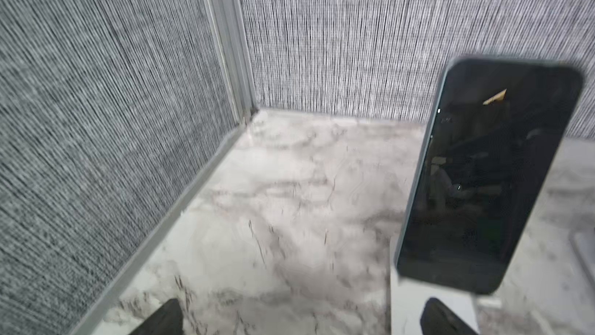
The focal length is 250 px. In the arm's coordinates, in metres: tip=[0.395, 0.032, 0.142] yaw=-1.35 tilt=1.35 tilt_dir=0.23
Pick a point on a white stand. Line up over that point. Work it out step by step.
White stand: pixel (410, 292)
Spot straight below the gripper: below the picture
Gap right in the picture ≈ 0.092 m
Gap up in the picture ≈ 0.056 m
Picture right, in the arm's axes = (cos(yaw), sin(yaw)) = (cos(-1.35), sin(-1.35)) = (0.219, -0.976)
Picture up, in the arm's axes = (-sin(yaw), cos(yaw)) = (0.976, 0.219)
Move = gap right · picture right + gap up · picture up = 0.092 · (0.219, -0.976) + 0.056 · (0.976, 0.219) = (0.075, -0.078) m
Target = tip + move = (0.395, 0.032) + (0.075, -0.078) = (0.470, -0.046) m
Length of the move = √(0.075² + (-0.078)²) = 0.108 m
Lined up to begin with (within 0.02 m)? 0.108 ≥ 0.02, so no
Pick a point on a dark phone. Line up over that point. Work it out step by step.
Dark phone: pixel (505, 105)
Spot straight below the gripper: below the picture
Gap right in the picture ≈ 0.121 m
Gap up in the picture ≈ 0.090 m
Picture right, in the arm's axes = (cos(yaw), sin(yaw)) = (cos(-1.35), sin(-1.35)) = (0.219, -0.976)
Picture up, in the arm's axes = (-sin(yaw), cos(yaw)) = (0.976, 0.219)
Move = gap right · picture right + gap up · picture up = 0.121 · (0.219, -0.976) + 0.090 · (0.976, 0.219) = (0.114, -0.098) m
Target = tip + move = (0.395, 0.032) + (0.114, -0.098) = (0.509, -0.066) m
Length of the move = √(0.114² + (-0.098)²) = 0.150 m
Lined up to begin with (within 0.02 m)? 0.150 ≥ 0.02, so no
